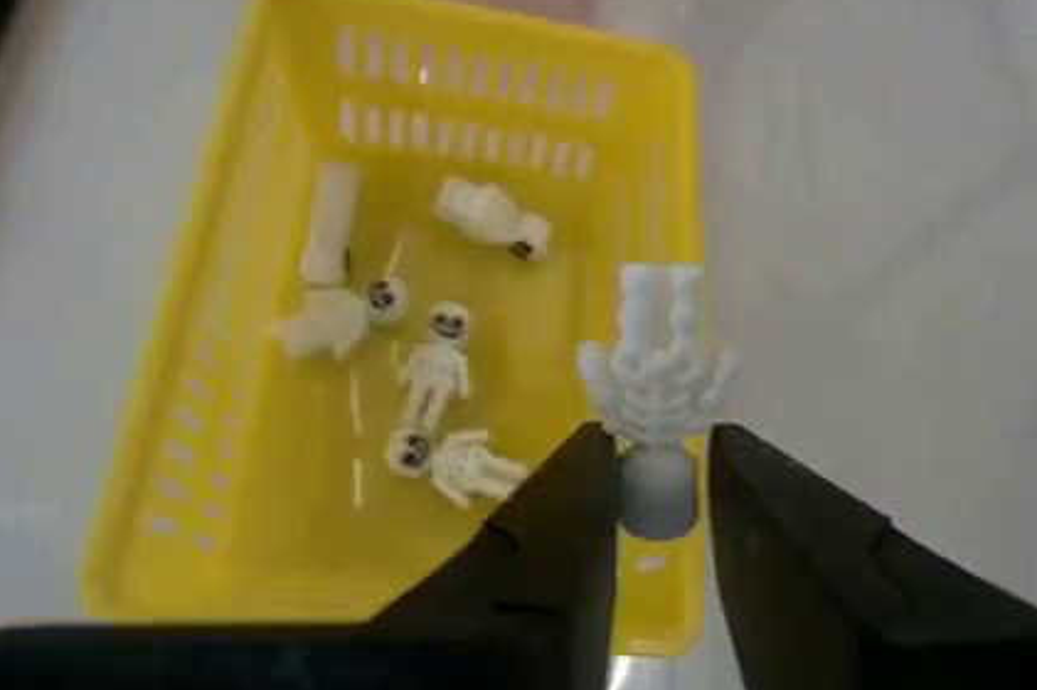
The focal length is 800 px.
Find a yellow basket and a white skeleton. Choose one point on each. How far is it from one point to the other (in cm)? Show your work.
Yellow basket: pixel (259, 528), depth ≈ 19.2 cm
White skeleton: pixel (434, 375), depth ≈ 20.9 cm
Difference across the image ≈ 5.3 cm
Depth difference = 20.9 - 19.2 = 1.7 cm
Distance = √(difference across the image² + depth difference²) = √(5.3² + 1.7²) = 5.6 cm
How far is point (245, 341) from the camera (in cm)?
19.1
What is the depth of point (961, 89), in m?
0.32
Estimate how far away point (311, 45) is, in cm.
20.7
